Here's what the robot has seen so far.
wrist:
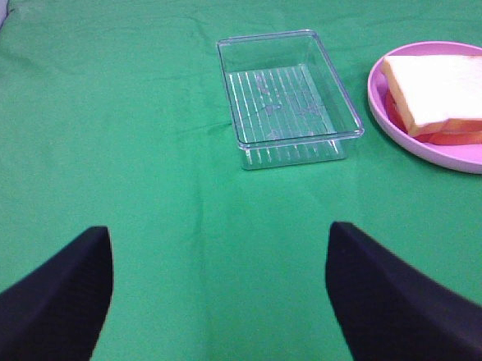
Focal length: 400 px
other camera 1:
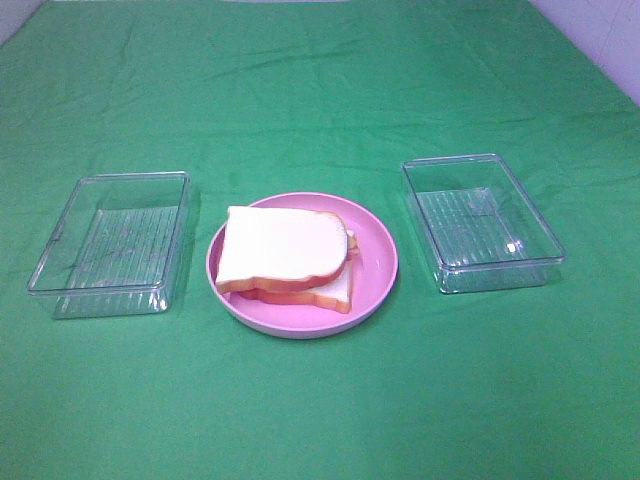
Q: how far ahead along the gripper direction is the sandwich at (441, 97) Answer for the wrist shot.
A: About 0.335 m
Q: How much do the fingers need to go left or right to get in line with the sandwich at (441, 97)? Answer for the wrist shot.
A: 0.251 m to the right
